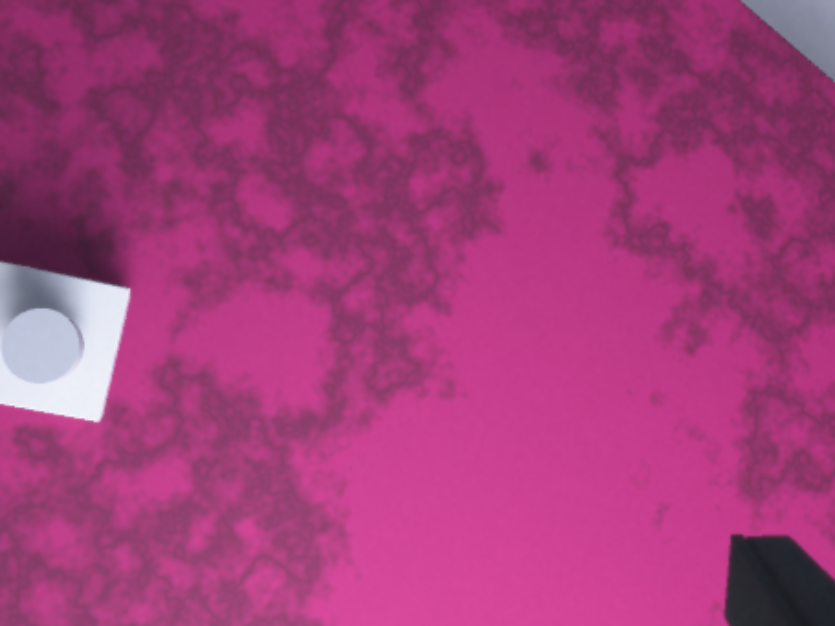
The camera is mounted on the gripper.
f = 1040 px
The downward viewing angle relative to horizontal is 75°.
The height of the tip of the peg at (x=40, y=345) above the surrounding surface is 3.5 centimetres.
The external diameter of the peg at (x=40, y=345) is 2.5 centimetres.
